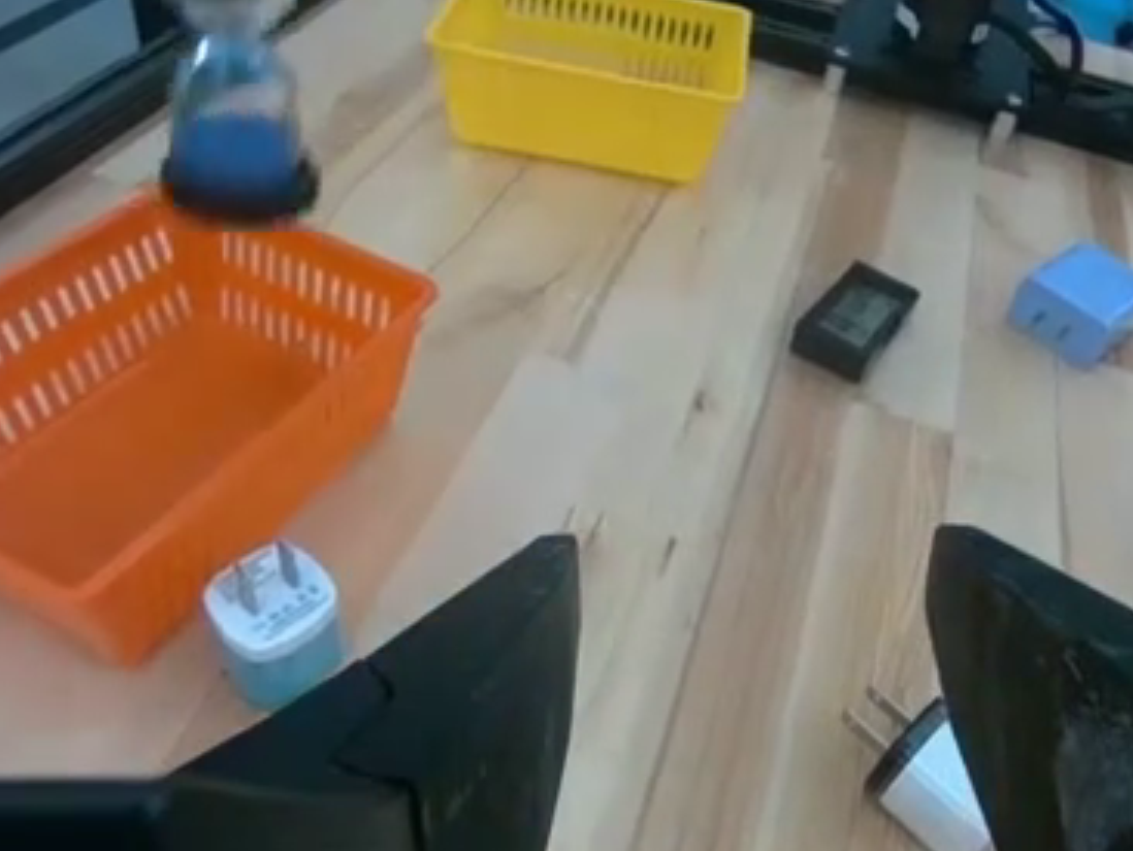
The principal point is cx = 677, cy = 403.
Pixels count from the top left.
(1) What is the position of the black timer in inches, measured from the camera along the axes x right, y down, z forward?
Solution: [3.0, -1.4, 17.0]
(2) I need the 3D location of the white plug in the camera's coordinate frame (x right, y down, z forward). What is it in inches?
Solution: [2.6, 4.0, 10.6]
